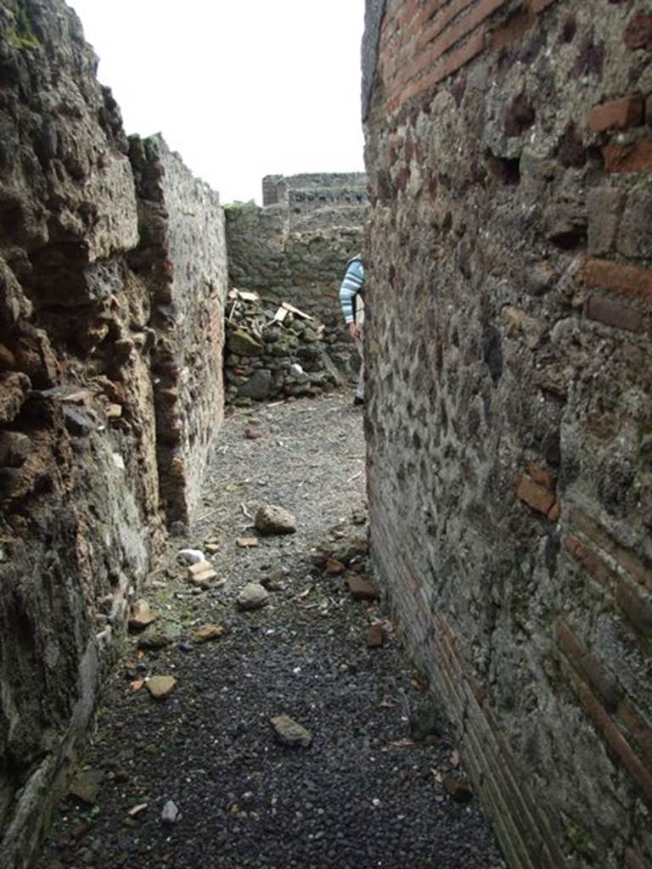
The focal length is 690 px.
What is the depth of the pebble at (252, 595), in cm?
407.4
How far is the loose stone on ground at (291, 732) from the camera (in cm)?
294.9
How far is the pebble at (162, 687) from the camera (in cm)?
329.9
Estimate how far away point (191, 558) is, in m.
4.672
